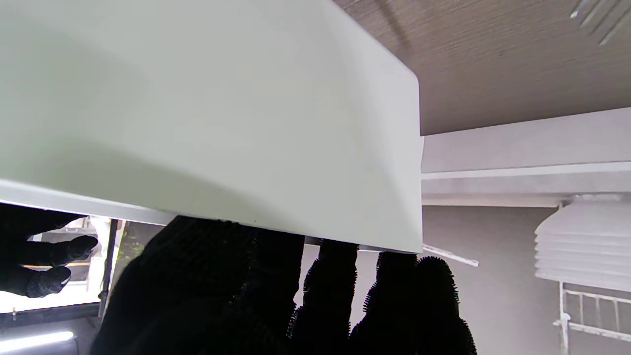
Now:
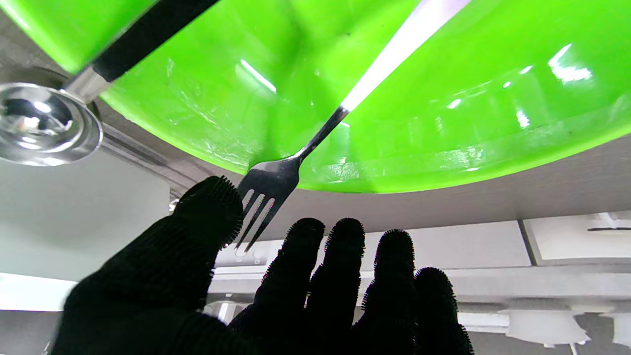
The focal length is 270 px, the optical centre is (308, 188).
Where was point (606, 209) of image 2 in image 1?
out of view
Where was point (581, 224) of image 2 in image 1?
out of view
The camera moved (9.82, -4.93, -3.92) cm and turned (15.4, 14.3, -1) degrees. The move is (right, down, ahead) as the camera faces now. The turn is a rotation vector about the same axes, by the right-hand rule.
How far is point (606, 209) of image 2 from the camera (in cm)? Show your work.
In image 1: out of view, so can't triangulate
Estimated depth ≈ 28.2 cm
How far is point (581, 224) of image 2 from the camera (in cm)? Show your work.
In image 1: out of view, so can't triangulate
Estimated depth ≈ 29.1 cm
